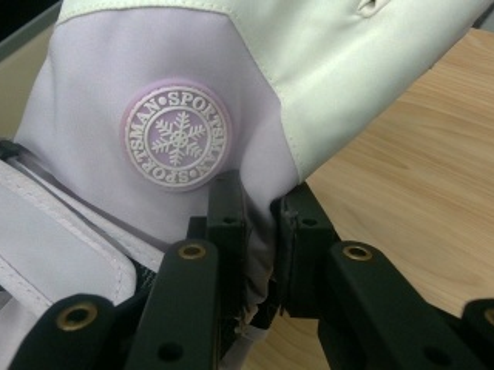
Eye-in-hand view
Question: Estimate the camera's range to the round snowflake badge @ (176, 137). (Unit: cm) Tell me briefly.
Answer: From the viewpoint of this photo, the round snowflake badge @ (176, 137) is 8.8 centimeters away.

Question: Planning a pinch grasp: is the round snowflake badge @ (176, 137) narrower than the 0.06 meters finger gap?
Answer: yes

